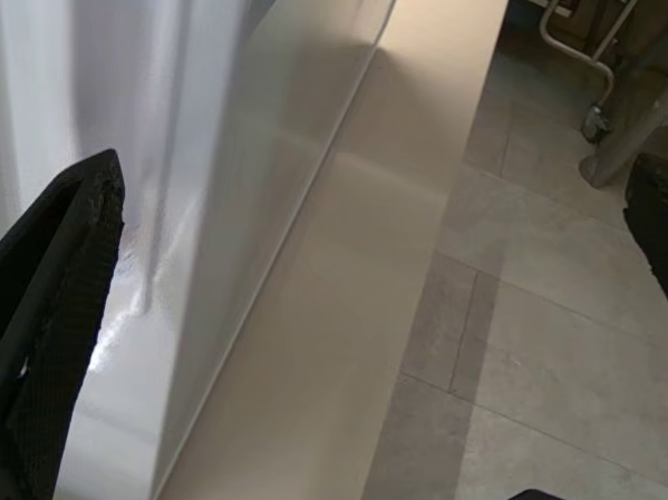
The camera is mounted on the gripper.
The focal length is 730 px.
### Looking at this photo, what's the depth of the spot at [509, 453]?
1.41 m

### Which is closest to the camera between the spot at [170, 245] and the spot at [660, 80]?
the spot at [170, 245]

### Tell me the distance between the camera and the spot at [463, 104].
0.54 m

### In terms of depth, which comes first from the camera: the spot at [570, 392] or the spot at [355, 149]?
the spot at [355, 149]

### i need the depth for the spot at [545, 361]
1.56 m

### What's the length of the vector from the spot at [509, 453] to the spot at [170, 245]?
1.36 m

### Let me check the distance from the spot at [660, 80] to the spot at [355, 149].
1.67 m

